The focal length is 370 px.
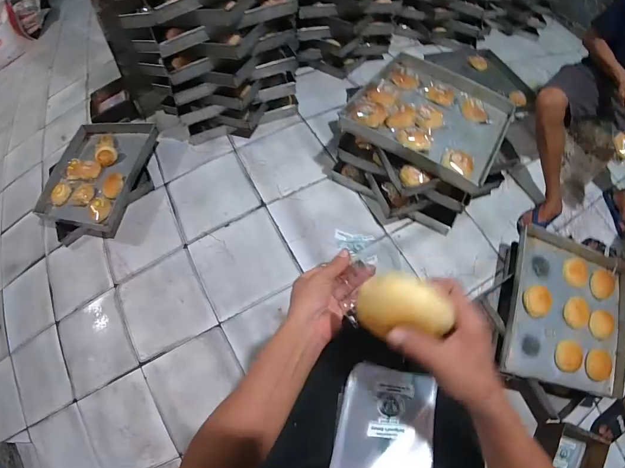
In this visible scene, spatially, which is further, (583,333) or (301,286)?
(583,333)

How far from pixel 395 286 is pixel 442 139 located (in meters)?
0.844

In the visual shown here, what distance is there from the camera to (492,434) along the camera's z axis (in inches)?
12.07

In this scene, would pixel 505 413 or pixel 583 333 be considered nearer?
pixel 505 413

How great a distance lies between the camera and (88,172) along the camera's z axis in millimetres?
1244

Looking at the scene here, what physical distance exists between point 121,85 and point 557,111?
179.9 cm

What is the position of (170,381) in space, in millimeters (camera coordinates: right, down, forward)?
(-433, 422, 957)

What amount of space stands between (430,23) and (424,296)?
1840 millimetres

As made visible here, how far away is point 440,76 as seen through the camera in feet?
4.018

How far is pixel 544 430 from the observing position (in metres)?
0.807

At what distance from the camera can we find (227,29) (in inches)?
38.22

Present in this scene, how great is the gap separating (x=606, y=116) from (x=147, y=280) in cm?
171.0

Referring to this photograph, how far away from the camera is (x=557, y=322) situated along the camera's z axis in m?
0.855

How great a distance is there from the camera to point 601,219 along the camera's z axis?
3.923 ft

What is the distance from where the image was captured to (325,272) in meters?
0.480

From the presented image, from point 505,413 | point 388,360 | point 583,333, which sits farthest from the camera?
point 583,333

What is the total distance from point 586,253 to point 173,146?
1.577 metres

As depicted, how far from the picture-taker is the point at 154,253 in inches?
45.88

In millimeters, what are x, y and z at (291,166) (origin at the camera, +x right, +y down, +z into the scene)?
(-78, -244, 1308)

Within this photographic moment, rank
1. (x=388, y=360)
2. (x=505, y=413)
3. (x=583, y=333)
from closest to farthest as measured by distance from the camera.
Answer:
(x=505, y=413) < (x=388, y=360) < (x=583, y=333)

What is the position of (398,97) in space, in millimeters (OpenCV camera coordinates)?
(267, -450, 1105)

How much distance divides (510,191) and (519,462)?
3.842 ft

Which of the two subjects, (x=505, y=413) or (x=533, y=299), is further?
(x=533, y=299)
